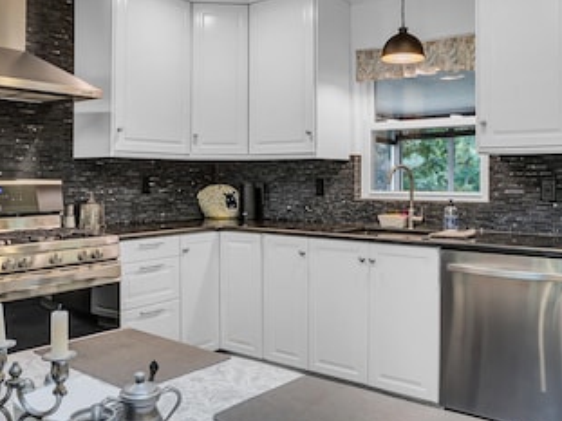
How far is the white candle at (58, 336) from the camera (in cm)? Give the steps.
Endpoints: (59, 309), (59, 358)
True span: about 8.7 cm
Span in the image = 358 - 309 = 49 px
Focal length: about 590 px
Depth = focal length * true span / span in the image = 590 * 8.7 / 49 = 104.8 cm
